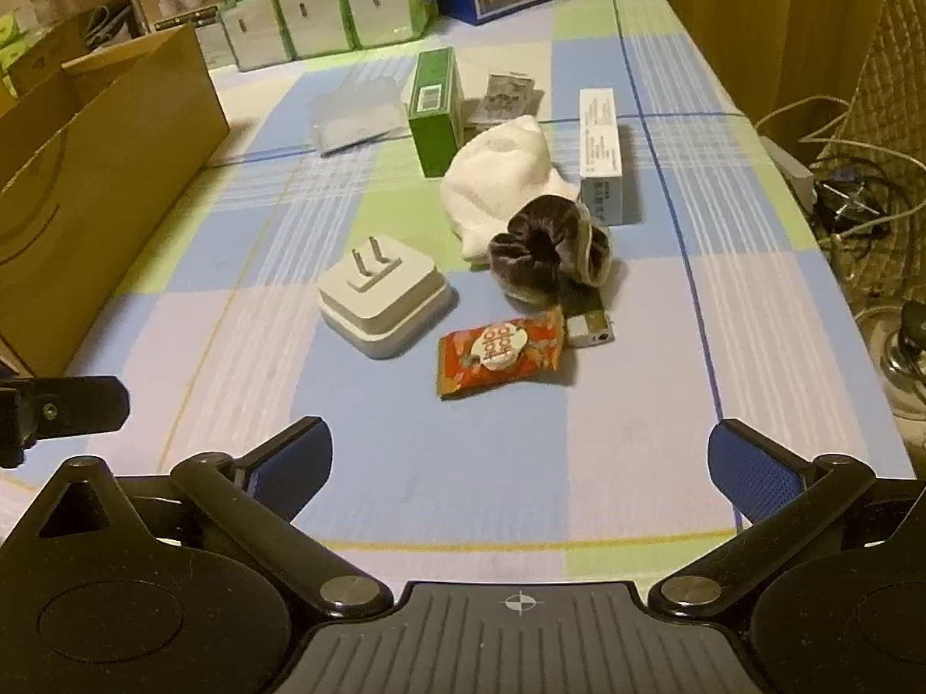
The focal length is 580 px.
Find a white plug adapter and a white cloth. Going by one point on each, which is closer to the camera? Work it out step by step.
White plug adapter: pixel (386, 294), depth ~ 31.5 cm
White cloth: pixel (502, 174), depth ~ 36.5 cm
Compare the depths: 31.5 < 36.5
Answer: white plug adapter
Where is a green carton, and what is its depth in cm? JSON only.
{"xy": [436, 112], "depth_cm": 40.6}
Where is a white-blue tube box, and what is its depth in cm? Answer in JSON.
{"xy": [601, 155], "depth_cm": 37.0}
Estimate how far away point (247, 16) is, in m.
0.608
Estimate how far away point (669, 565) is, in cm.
22.1
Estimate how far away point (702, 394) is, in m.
0.281
